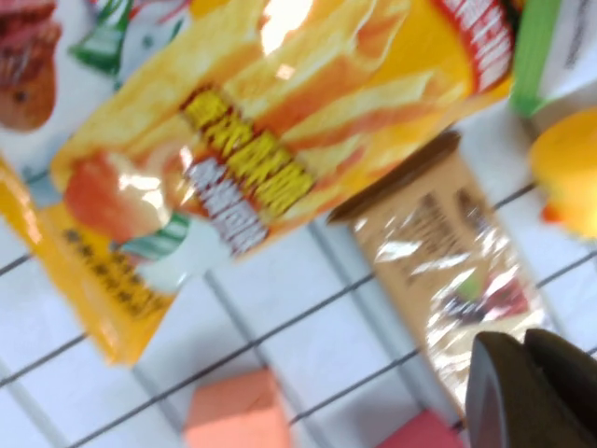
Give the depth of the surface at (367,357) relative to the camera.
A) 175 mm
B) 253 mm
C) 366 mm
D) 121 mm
B)

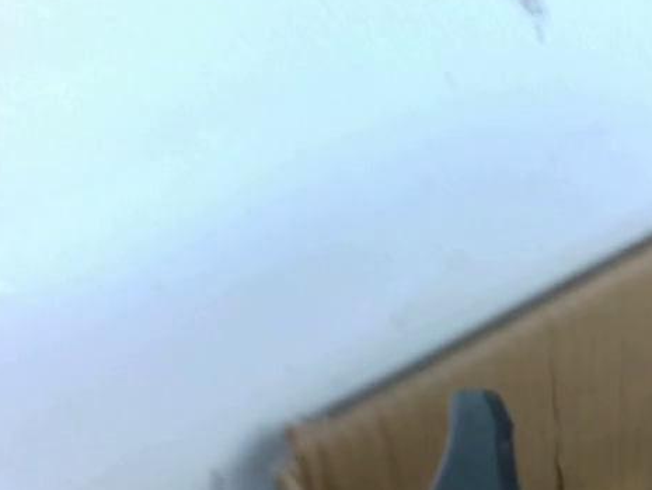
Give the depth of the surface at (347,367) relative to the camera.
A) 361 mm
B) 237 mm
B)

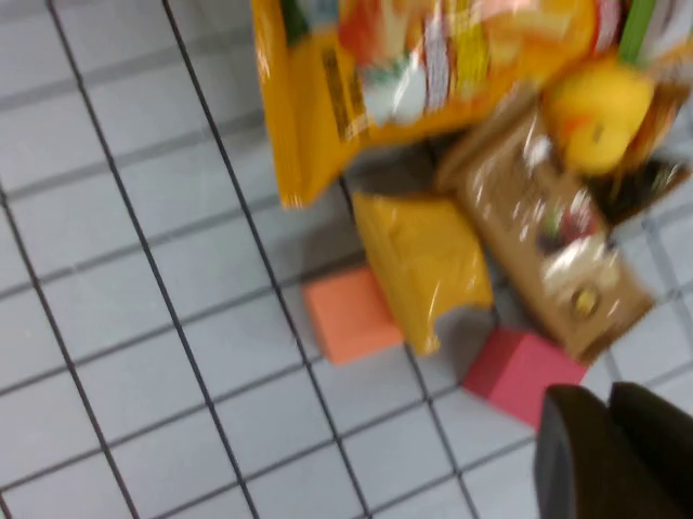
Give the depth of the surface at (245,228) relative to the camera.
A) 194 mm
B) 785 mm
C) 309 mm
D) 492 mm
C)

